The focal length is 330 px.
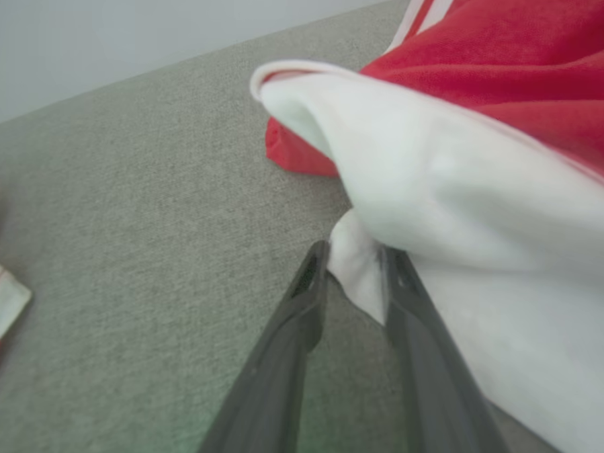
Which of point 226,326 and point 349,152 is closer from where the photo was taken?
point 349,152

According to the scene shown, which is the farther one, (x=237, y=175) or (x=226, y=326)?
(x=237, y=175)

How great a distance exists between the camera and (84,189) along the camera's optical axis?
0.160m

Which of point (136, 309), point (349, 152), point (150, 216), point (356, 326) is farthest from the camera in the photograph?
point (150, 216)

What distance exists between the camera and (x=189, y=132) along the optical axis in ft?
0.538

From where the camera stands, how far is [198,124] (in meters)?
0.166

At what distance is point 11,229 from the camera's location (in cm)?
15.7

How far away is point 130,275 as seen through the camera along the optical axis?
122 millimetres

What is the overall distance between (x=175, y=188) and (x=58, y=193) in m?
0.064

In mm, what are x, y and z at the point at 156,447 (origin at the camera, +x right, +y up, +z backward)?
(-39, -59, -88)

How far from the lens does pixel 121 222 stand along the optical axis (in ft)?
0.456

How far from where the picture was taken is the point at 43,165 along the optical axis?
0.183 metres

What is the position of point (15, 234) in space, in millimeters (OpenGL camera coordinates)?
(-123, -4, -154)

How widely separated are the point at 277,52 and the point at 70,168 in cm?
12.2

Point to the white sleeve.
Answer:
(524, 254)

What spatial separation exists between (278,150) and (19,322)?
11.2 cm

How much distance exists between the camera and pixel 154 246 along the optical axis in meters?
0.126

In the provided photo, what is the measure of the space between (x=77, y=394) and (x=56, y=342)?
0.022 meters
